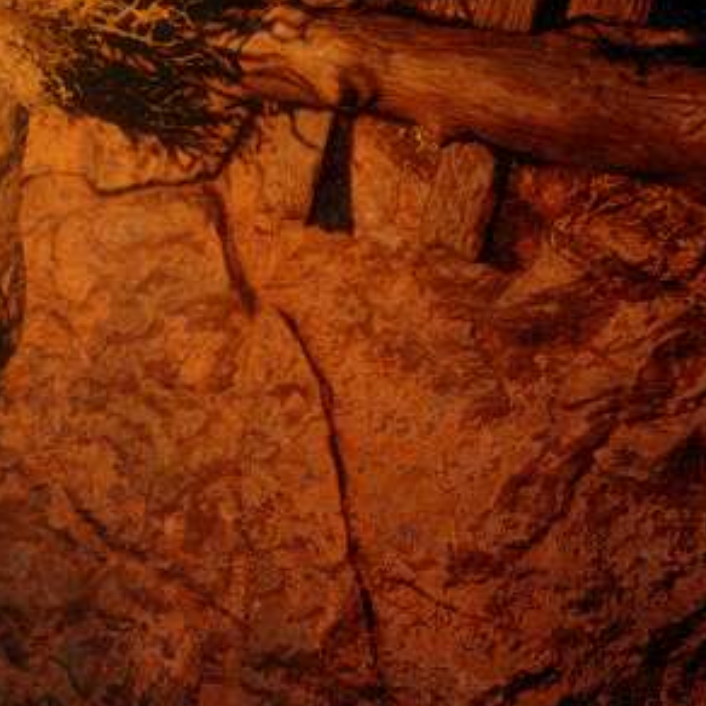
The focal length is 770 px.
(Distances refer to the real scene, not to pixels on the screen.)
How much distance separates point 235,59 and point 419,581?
2.04m

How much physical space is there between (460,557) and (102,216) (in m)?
2.22

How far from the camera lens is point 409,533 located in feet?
10.0

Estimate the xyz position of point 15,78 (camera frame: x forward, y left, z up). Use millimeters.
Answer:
(2834, 1288, 1054)

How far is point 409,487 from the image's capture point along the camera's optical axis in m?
3.11

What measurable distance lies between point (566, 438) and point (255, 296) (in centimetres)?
146

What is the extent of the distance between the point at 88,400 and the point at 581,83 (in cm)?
281

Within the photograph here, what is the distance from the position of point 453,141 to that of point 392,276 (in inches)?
30.6

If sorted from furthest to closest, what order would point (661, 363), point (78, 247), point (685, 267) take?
point (78, 247), point (661, 363), point (685, 267)

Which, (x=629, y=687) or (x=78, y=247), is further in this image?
(x=78, y=247)

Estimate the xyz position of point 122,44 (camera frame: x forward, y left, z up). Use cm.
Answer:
(290, 90, 121)

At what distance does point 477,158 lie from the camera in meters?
2.58

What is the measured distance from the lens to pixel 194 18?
2.74 m

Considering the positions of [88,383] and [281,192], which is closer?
[281,192]

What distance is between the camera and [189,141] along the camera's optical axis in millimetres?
3390

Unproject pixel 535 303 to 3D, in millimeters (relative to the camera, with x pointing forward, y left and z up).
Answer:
(2744, -642, 188)

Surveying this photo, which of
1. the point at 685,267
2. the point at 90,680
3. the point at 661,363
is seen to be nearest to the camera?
the point at 685,267

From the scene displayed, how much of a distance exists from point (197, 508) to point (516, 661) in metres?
1.53

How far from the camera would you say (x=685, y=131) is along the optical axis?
6.55ft

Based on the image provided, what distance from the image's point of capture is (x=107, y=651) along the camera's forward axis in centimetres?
397

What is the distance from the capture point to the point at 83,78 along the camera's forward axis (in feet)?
10.3

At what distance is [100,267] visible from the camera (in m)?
3.69

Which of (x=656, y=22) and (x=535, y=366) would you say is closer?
(x=656, y=22)
